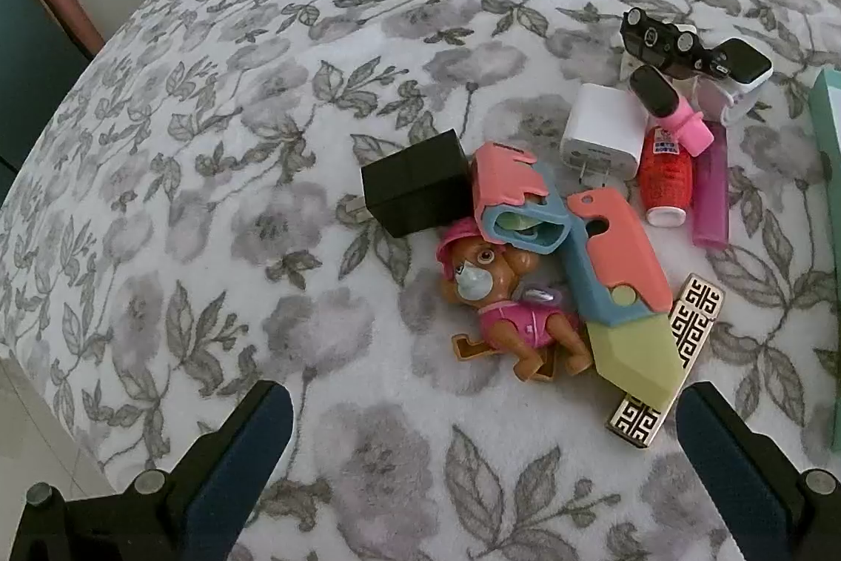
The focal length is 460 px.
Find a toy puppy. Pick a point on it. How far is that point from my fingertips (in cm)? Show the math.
Where the fingertips would meet: pixel (480, 374), depth ≈ 13.1 cm
Toy puppy: pixel (481, 272), depth ≈ 19.1 cm
Forward = object depth - fingertip depth = 19.1 - 13.1 = 6.0 cm
Right of the fingertips ≈ 0.0 cm
Down from the fingertips ≈ -2.8 cm
Distance = √(forward² + right² + down²) = √(6.0² + 0.0² + (-2.8)²) = 6.6 cm
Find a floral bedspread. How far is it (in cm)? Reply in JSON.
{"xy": [452, 530], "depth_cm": 17.5}
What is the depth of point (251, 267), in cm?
24.7
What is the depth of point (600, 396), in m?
0.192
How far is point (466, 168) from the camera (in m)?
0.207
